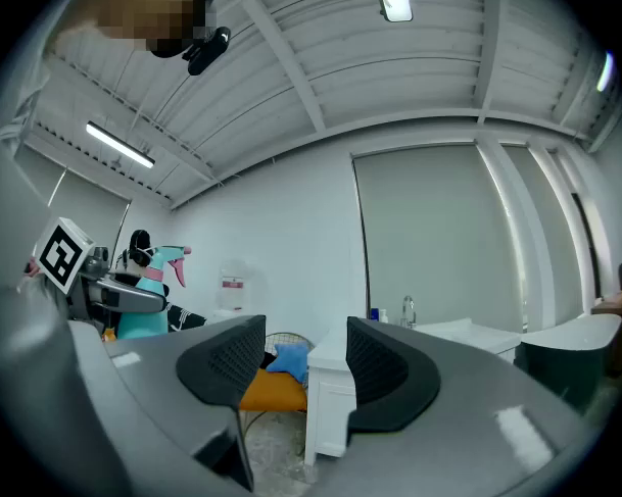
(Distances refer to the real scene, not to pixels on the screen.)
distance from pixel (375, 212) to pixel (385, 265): 0.5 meters
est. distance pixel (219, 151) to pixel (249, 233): 1.3 meters
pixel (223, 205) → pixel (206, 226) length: 0.4 meters
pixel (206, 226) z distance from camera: 2.0 meters
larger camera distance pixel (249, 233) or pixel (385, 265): pixel (249, 233)
